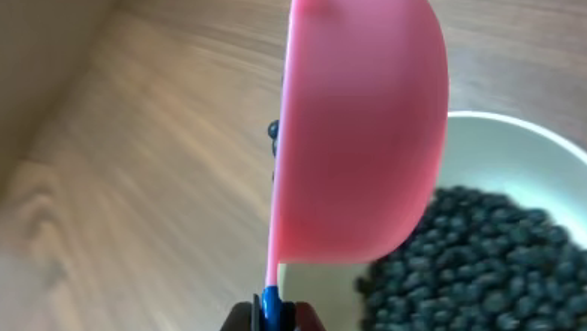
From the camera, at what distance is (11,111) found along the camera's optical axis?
2.610ft

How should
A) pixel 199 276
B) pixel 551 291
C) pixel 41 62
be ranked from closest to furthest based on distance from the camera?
pixel 551 291 < pixel 199 276 < pixel 41 62

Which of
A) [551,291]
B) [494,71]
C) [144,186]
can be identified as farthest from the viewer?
[144,186]

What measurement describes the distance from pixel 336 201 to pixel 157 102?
56.1cm

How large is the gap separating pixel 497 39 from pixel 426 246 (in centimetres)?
17.4

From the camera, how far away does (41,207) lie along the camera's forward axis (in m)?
0.723

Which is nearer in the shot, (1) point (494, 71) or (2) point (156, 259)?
(1) point (494, 71)

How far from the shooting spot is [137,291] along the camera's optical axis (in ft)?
1.661

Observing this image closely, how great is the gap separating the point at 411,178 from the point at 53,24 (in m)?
0.835

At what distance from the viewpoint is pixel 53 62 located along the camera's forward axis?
31.50 inches

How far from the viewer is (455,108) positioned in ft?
1.153

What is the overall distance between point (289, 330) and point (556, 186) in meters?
0.196

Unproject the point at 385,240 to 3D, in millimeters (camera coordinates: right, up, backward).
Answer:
(18, -15, -96)

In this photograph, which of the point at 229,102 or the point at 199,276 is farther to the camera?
the point at 229,102

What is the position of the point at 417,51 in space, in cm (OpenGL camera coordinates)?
(2.3, 2.2, -9.2)

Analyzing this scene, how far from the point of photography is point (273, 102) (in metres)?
0.476

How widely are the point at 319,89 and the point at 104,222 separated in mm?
568

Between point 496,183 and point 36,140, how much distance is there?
0.795 metres

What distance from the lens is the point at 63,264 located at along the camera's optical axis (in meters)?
0.623

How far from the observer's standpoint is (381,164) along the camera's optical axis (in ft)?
0.294

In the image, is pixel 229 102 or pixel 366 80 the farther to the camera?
pixel 229 102

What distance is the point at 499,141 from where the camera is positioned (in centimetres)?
23.2

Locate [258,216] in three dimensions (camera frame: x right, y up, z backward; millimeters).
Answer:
(-32, -45, -435)
